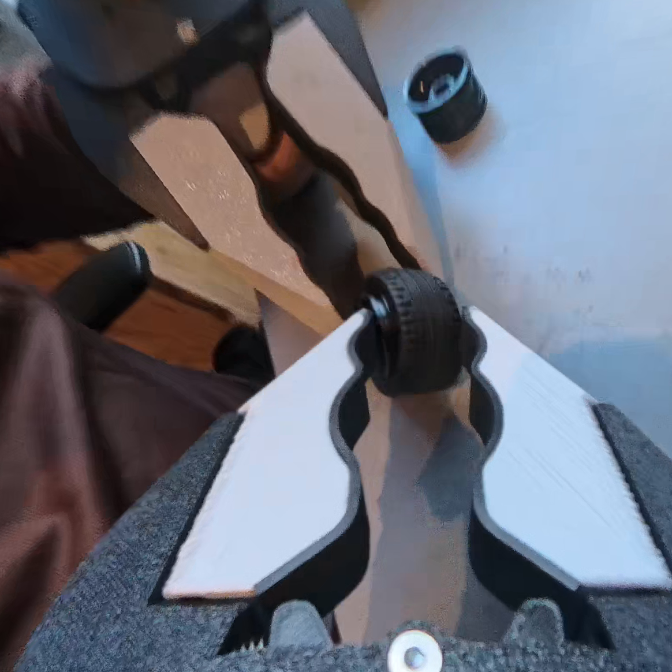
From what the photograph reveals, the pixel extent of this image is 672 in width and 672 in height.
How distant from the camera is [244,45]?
16.6 centimetres

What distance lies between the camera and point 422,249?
159mm

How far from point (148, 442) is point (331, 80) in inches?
7.48

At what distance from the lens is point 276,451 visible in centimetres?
8.6

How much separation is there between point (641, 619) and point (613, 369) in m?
0.09

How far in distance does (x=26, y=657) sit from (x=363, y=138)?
0.493ft

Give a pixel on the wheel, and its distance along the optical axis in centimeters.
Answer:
(420,337), 13.8 centimeters

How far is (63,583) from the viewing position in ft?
0.64

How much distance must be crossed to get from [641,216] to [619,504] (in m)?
0.11

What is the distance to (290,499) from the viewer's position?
3.00 inches

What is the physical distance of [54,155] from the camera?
0.30 meters

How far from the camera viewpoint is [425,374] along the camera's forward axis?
0.464ft

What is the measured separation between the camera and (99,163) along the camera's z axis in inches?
6.52

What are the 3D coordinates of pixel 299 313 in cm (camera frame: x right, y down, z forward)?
(-1.1, -0.7, 16.7)

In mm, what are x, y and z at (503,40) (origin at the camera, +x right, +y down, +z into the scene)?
(77, -133, 207)
